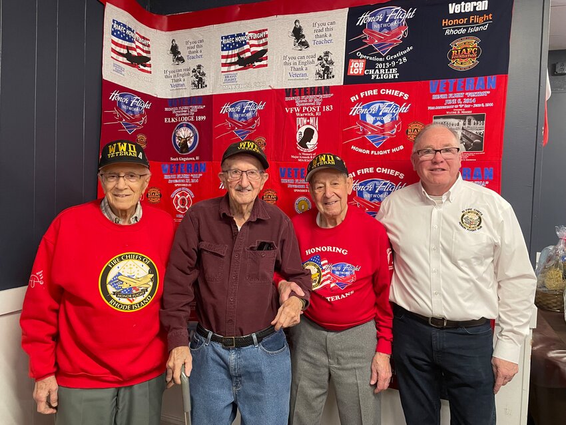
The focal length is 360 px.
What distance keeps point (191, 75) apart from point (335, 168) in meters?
1.36

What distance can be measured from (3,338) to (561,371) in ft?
9.67

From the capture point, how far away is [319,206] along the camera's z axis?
172cm

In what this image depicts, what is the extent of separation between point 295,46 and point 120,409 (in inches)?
82.2

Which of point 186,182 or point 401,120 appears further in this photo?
point 186,182

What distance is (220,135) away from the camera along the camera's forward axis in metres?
2.38

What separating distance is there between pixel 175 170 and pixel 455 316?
6.20 feet

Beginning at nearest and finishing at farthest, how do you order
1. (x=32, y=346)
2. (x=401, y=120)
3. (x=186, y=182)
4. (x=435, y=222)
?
(x=32, y=346), (x=435, y=222), (x=401, y=120), (x=186, y=182)

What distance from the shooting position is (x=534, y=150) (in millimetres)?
1874

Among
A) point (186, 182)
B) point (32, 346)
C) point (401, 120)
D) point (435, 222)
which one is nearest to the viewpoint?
point (32, 346)

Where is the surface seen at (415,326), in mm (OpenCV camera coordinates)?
(621, 534, 1707)

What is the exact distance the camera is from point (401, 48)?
6.57ft

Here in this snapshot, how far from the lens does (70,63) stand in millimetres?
2043

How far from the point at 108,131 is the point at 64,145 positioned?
1.06 ft

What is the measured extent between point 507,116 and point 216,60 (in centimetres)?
174

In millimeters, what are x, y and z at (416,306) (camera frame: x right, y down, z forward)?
(624, 440, 1697)

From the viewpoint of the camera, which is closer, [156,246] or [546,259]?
[156,246]

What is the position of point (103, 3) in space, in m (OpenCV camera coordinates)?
(-1.09, -1.27, 2.21)

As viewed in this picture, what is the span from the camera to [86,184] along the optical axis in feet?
7.11

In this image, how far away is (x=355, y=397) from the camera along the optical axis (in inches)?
65.7

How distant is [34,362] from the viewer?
1418 millimetres

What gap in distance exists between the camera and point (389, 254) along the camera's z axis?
194 cm

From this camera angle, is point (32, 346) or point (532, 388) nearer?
point (32, 346)
